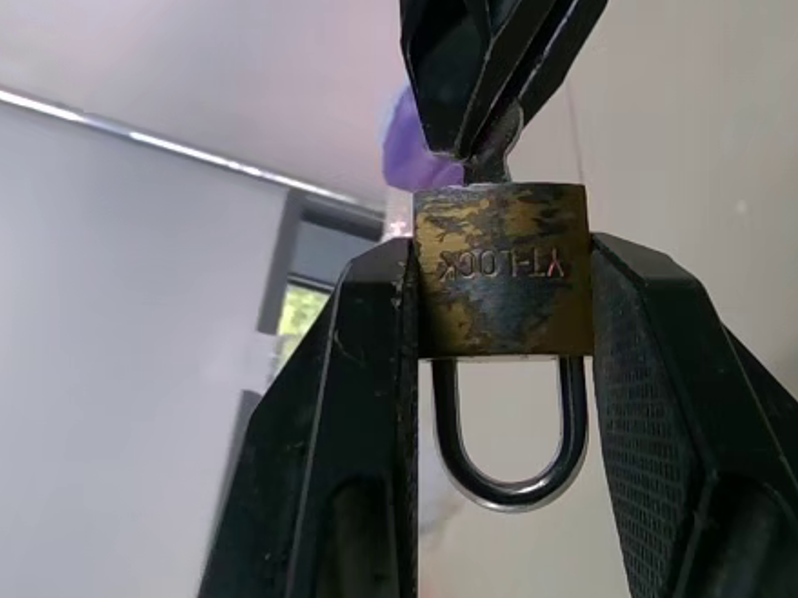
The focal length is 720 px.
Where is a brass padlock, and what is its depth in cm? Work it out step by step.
Pixel: (502, 249)
Edge pixels: (504, 184), (504, 355)
Size in the image = 355 - 184 = 171 px
Actual size: about 2.3 cm
Depth = focal length * actual size / size in the image = 720 * 2.3 / 171 = 9.7 cm
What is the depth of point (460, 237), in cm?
9.7
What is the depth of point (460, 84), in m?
0.10
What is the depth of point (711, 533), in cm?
6.1
